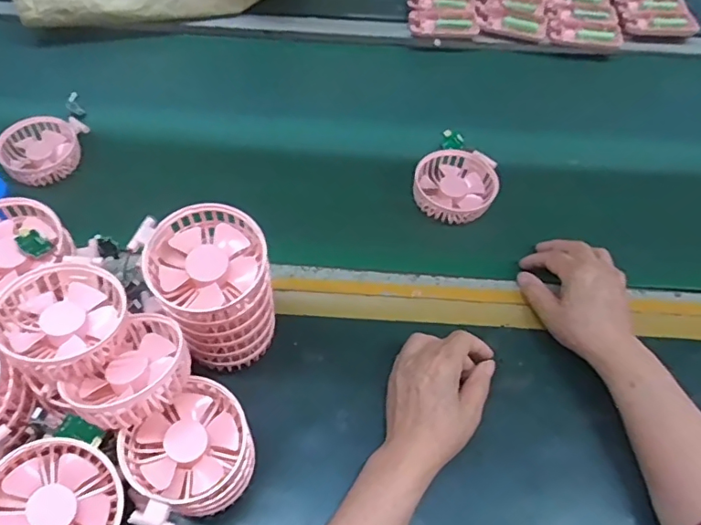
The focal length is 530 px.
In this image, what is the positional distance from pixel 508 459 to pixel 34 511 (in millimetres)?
382

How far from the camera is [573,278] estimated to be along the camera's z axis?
1.706ft

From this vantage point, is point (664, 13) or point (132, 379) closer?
point (132, 379)

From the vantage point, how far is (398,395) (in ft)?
1.475

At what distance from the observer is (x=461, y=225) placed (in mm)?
625

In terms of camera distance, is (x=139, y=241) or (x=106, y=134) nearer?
(x=139, y=241)

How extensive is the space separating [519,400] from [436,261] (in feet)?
0.641

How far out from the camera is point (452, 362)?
0.443 metres

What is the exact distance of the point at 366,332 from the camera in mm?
531

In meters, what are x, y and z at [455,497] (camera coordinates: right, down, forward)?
(0.089, 0.204, 0.451)

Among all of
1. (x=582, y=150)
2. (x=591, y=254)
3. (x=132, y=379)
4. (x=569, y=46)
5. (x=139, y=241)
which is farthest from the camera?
(x=569, y=46)

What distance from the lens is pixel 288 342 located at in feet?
1.688

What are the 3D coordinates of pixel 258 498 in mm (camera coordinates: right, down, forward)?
(-81, 207, 437)

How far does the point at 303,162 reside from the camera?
0.689 m

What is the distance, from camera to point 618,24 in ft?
2.790

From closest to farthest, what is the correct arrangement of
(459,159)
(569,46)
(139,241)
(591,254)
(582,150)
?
(139,241) → (591,254) → (459,159) → (582,150) → (569,46)

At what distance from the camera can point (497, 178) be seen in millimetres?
633

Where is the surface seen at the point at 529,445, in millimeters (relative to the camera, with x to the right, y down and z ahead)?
(156, 164, 477)

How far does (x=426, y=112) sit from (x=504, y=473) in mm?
468

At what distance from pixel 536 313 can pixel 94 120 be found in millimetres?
577

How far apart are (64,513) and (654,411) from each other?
1.535 ft

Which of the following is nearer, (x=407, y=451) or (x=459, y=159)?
(x=407, y=451)

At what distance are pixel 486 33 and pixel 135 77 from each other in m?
0.494
